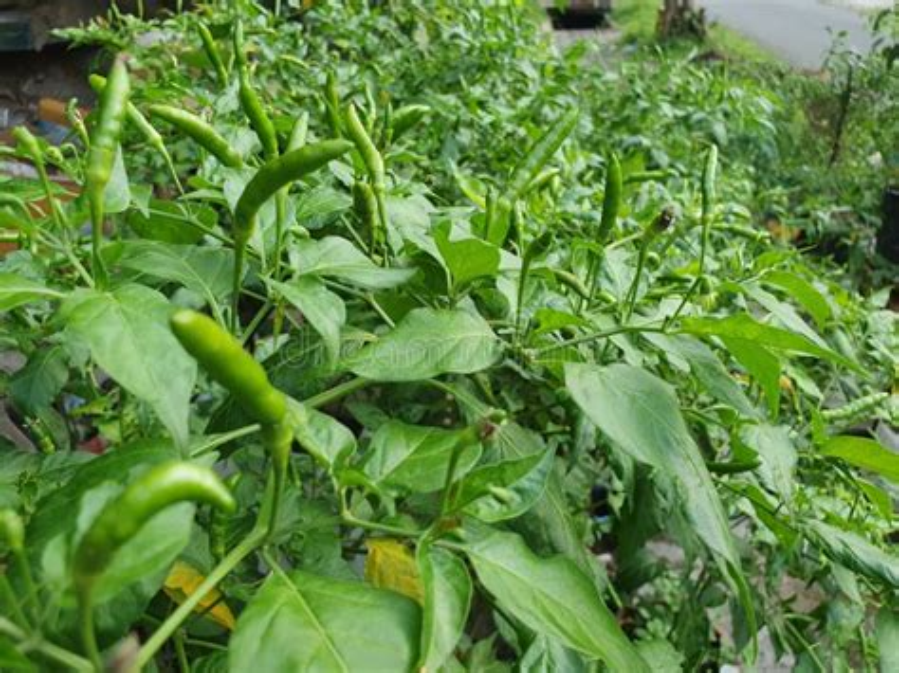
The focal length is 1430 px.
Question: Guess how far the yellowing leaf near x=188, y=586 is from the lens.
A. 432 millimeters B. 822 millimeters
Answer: A.

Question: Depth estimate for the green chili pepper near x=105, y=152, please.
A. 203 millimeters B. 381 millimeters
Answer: B.

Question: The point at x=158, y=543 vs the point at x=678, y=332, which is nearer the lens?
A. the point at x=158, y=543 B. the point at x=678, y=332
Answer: A.

